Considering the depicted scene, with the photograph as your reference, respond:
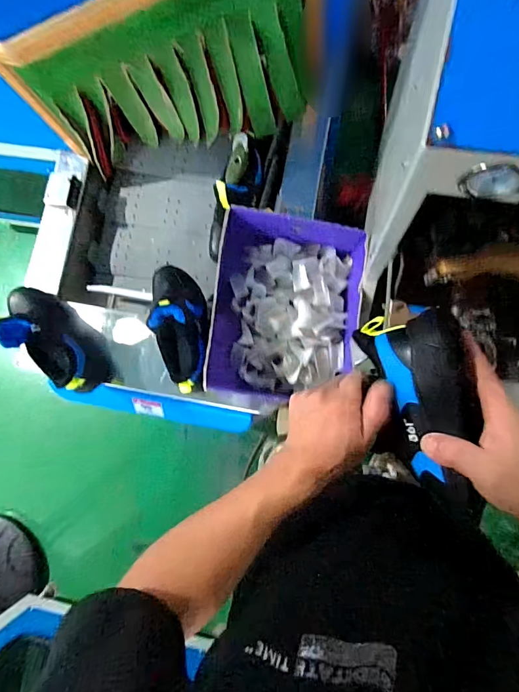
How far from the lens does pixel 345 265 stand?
0.77 m

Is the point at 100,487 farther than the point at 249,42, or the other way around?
the point at 100,487

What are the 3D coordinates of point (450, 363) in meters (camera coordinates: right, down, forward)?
(0.182, 0.016, 0.363)

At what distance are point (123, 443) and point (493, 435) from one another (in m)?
1.47

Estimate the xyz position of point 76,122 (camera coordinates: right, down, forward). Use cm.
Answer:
(-35.8, -44.1, 77.8)

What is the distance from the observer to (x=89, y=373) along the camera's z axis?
0.84 metres

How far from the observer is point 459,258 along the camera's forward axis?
1.942 ft

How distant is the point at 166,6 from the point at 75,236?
476 mm

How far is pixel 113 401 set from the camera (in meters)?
0.87

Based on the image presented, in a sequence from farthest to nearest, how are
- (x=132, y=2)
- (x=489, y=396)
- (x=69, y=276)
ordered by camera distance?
1. (x=69, y=276)
2. (x=132, y=2)
3. (x=489, y=396)

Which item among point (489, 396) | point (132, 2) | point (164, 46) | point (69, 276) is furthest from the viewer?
point (69, 276)

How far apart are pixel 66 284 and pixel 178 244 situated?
0.26 metres

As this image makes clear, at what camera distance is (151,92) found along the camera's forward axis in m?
0.78

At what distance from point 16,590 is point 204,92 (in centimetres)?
179.6

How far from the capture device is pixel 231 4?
667 millimetres

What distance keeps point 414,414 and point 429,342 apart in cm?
7.1

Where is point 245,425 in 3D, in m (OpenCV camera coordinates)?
(-0.029, 0.170, 0.847)

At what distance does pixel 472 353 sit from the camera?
0.36 m

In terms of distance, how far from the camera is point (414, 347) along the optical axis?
0.37 metres

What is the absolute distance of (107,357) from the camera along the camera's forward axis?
86.4cm

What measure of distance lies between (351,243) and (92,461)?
54.02 inches

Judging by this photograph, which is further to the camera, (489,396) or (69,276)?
(69,276)

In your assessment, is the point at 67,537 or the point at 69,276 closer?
the point at 69,276
